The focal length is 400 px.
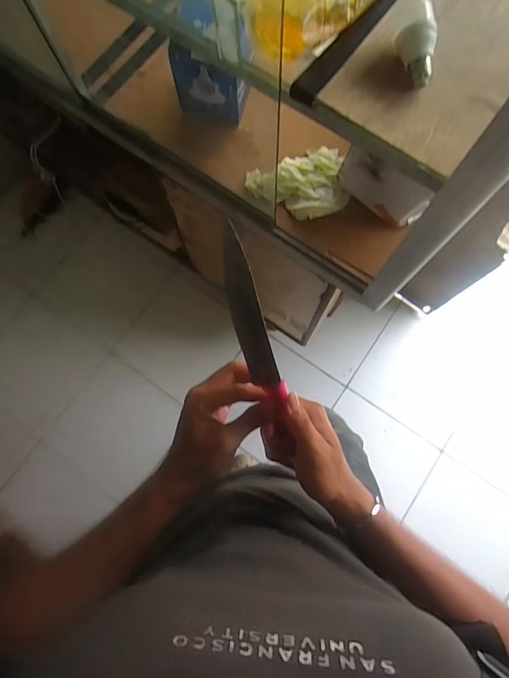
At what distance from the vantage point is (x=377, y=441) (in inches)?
56.47

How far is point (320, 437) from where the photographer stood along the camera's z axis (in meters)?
0.361

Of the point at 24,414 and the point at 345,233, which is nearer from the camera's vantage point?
the point at 345,233

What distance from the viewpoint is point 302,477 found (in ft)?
1.202

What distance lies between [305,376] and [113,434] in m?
0.807

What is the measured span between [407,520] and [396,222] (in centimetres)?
109.6

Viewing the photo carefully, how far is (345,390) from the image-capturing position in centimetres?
147.4

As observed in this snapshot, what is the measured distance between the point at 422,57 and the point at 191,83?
0.438 meters

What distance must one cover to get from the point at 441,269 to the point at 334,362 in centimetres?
51.1

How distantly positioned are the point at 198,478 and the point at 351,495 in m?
0.141

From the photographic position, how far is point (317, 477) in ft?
1.186

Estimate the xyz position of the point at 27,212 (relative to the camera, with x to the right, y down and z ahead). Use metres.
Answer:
(-0.949, -0.527, 1.668)

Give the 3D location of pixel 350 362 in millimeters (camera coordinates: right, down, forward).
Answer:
(360, 87, 1491)

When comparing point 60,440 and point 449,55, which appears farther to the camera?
point 60,440

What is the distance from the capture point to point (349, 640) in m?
0.218

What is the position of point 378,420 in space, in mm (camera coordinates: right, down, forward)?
(449, 294, 1441)

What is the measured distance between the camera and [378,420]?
4.728 ft

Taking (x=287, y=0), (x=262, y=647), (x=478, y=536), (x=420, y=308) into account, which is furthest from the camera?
(x=420, y=308)

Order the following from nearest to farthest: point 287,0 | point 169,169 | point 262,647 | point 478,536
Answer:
point 262,647 < point 287,0 < point 169,169 < point 478,536

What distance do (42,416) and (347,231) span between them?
4.553 feet

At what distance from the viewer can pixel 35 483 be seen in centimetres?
149.7

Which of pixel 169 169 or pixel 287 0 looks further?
pixel 169 169

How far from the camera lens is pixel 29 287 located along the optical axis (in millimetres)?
1726
